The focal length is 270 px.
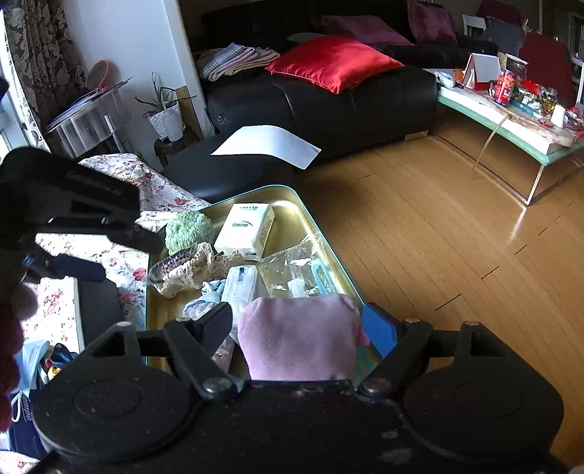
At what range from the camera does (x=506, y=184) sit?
0.868m

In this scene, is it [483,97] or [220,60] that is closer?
[483,97]

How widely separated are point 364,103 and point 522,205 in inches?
29.32

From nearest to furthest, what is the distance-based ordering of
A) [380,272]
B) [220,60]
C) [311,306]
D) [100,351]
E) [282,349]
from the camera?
[100,351]
[282,349]
[311,306]
[380,272]
[220,60]

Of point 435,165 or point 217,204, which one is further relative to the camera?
point 435,165

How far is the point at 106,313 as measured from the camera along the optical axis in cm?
22.2

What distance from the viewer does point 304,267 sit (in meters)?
0.287

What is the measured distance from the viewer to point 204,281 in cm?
25.2

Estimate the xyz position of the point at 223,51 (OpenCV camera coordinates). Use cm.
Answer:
(-35.9, -88.6, 102.5)

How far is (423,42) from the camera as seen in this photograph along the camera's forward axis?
1.813 m

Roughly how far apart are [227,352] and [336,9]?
8.328ft

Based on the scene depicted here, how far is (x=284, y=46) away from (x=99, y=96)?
4.579 feet

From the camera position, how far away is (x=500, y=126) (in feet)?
2.463

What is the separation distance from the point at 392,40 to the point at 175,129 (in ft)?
5.626

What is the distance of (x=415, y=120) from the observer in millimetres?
1076

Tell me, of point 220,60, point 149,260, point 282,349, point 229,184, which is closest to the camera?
point 282,349

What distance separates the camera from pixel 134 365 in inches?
2.17

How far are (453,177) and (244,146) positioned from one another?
80.9cm

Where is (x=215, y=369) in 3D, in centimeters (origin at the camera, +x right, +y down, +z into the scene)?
(-2.1, 3.3, 6.0)

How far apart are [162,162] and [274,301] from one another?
3.414ft

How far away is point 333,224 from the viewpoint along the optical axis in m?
0.849

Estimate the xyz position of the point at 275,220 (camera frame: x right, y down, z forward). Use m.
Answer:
(-0.030, -0.025, 0.346)

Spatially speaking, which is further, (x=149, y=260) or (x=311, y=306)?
(x=149, y=260)
